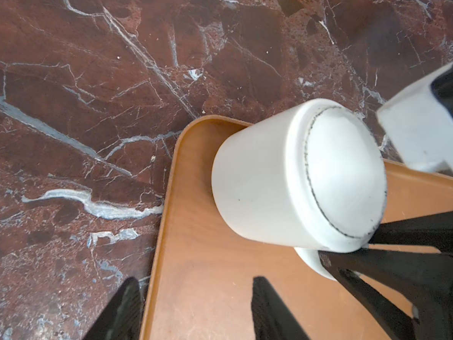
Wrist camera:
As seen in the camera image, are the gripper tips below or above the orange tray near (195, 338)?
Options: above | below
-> above
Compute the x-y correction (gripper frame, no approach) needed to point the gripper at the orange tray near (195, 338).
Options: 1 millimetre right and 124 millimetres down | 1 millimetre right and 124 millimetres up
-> 1 millimetre right and 124 millimetres down
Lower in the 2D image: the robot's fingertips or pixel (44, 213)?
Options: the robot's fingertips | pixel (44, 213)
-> the robot's fingertips
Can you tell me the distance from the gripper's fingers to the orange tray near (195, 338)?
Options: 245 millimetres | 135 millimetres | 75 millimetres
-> 135 millimetres
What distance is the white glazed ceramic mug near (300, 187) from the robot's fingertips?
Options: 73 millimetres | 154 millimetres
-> 73 millimetres
